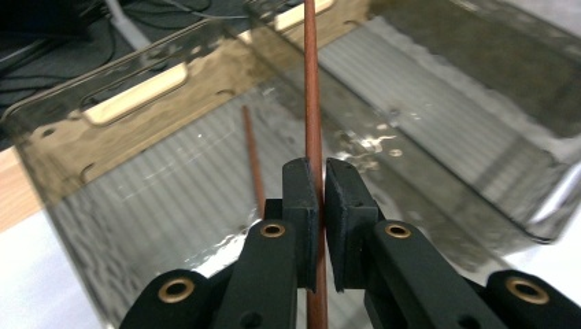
Find the depth of point [155, 165]. Report lengths in mm.
roughly 247mm

need distance point [155, 165] to point [158, 34]
Report lengths in mm.
roughly 1309mm

How far does point [22, 284] lie from the point of view of this shot, in mm?
roughly 198mm

Please compare point [373, 235] and point [18, 288] and say which is nearer to the camera.
point [373, 235]

What's the z-distance of point [192, 141] from the camera, in mm?
roughly 260mm

How much farther than point [187, 169] is point [158, 34] from the camera, in mm?
roughly 1075mm

